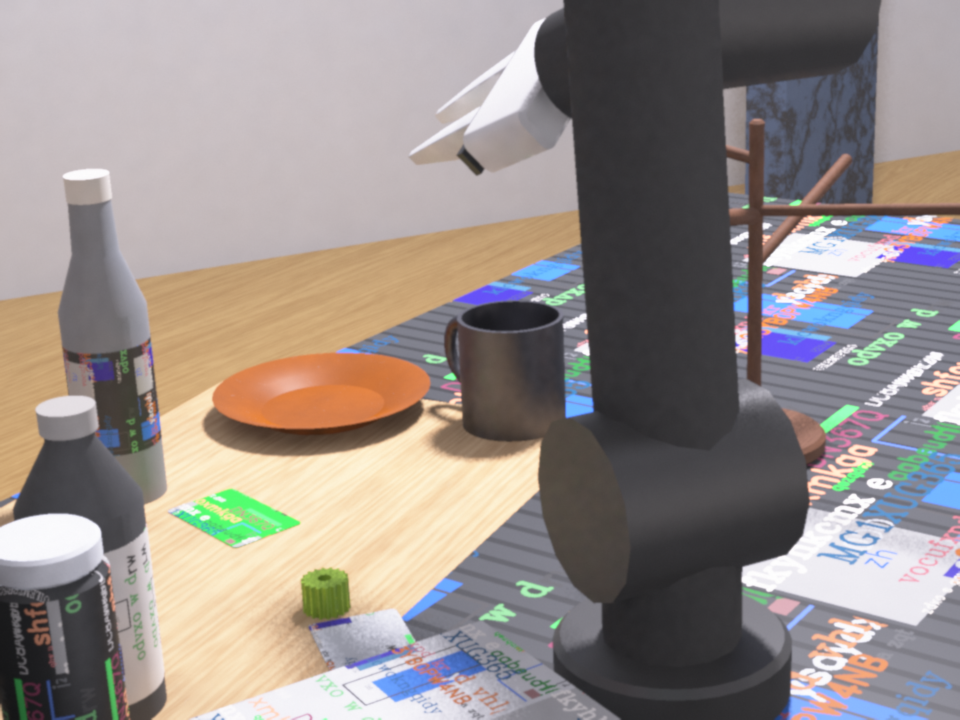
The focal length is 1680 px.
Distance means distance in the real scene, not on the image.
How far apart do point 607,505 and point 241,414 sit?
0.534 meters

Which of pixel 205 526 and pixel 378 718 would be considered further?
pixel 205 526

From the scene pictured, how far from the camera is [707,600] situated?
852mm

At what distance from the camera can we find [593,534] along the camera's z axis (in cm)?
84.1

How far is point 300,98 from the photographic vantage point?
428.7 centimetres

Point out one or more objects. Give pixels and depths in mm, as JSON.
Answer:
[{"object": "bottle", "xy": [110, 335], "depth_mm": 1125}, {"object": "card", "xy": [234, 517], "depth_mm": 1143}]

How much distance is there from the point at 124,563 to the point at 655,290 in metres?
0.307

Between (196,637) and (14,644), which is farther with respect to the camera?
(196,637)

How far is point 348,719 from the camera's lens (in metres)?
0.780

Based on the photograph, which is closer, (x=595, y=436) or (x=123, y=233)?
(x=595, y=436)

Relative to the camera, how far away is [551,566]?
1054 millimetres

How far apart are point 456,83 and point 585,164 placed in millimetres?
3700

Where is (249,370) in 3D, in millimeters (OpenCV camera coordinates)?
(-189, 9, 1374)

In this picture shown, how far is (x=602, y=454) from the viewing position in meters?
0.816

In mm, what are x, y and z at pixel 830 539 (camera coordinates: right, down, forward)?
(224, 115, 1073)

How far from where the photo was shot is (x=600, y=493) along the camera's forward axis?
82.5 centimetres

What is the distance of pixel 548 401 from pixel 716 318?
0.440 meters

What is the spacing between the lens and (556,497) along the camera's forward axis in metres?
0.873
